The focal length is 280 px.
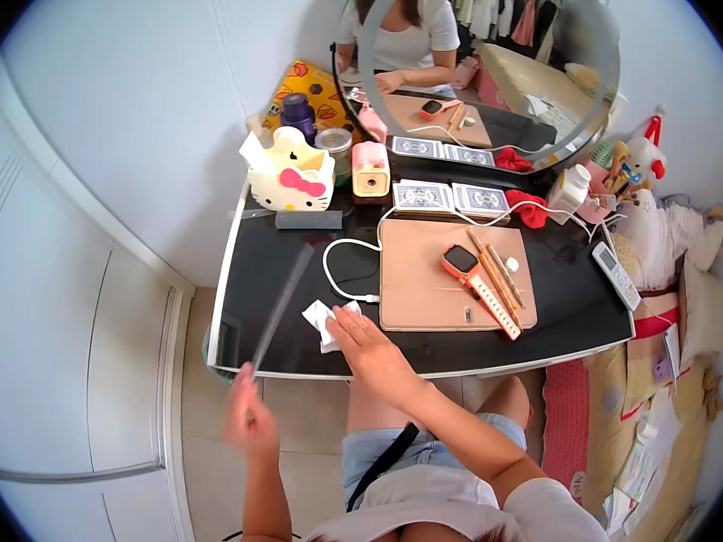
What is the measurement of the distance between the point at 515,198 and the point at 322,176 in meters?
0.349

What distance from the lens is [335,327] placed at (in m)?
0.359

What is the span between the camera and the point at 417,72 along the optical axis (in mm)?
599

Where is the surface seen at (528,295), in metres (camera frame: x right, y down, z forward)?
(0.261, 0.038, 0.375)

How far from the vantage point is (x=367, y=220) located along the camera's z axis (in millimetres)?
477

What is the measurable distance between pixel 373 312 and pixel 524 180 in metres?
0.403

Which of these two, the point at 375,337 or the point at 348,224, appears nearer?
the point at 375,337

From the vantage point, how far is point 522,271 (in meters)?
0.390

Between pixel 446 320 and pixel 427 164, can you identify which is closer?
pixel 446 320

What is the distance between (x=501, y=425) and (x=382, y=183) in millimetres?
553

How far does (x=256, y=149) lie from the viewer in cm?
36.7

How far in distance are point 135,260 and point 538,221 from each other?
4.296 ft

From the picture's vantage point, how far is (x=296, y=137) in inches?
13.84

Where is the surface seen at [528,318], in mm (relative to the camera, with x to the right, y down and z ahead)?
(251, 71, 358)

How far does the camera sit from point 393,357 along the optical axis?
0.319 meters

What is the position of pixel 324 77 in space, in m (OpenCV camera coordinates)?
(-0.057, -0.297, 0.348)

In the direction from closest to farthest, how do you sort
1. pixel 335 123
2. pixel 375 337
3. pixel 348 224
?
pixel 375 337, pixel 335 123, pixel 348 224

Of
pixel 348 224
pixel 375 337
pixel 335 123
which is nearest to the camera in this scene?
pixel 375 337

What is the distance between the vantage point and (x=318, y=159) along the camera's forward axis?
0.389m

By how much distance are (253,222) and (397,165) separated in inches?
10.76

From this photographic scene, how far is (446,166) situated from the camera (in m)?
0.470

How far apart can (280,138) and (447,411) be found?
1.382 ft
